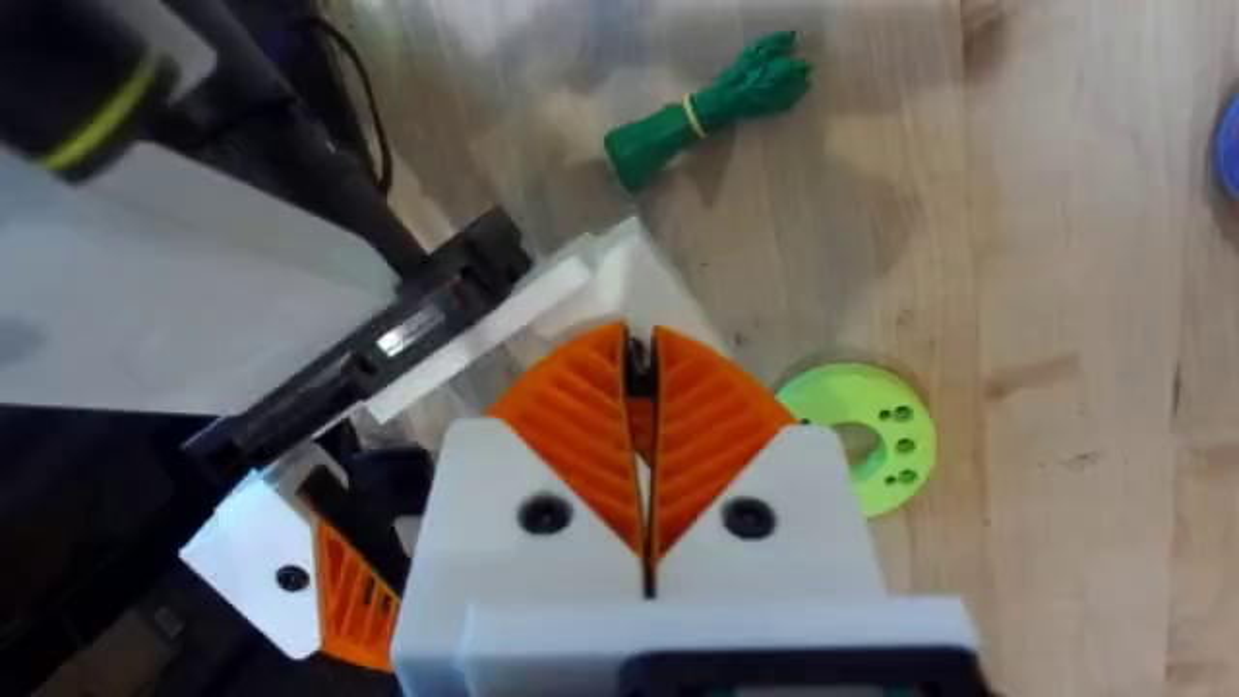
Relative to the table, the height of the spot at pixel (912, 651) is 11.6 inches.
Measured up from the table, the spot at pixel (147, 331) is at 9.5 inches.
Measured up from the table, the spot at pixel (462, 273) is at 7.4 inches.
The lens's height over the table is 14.0 inches.
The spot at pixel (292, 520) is 7.5 inches above the table.
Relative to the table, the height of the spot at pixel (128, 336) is 9.6 inches.
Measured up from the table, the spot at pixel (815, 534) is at 10.6 inches.
